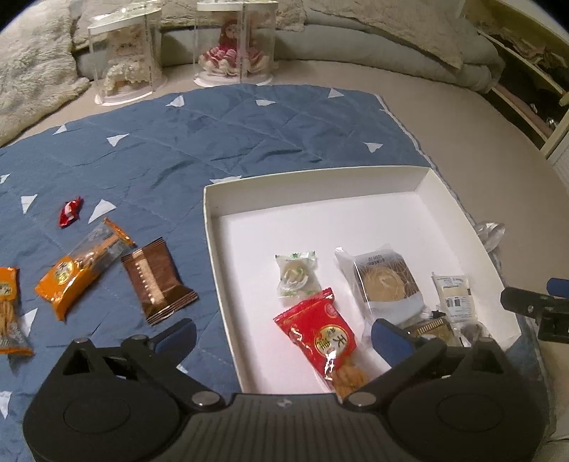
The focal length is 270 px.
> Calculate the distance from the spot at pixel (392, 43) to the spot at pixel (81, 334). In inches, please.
44.8 in
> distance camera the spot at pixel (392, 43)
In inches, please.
Its depth is about 25.9 in.
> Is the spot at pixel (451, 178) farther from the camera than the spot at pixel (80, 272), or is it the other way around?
The farther one is the spot at pixel (451, 178).
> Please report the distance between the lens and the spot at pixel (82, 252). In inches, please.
Around 9.3 in.
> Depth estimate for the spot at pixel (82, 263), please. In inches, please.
Maybe 9.0 in.
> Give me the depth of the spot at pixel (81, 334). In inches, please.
I'd say 8.3 in.
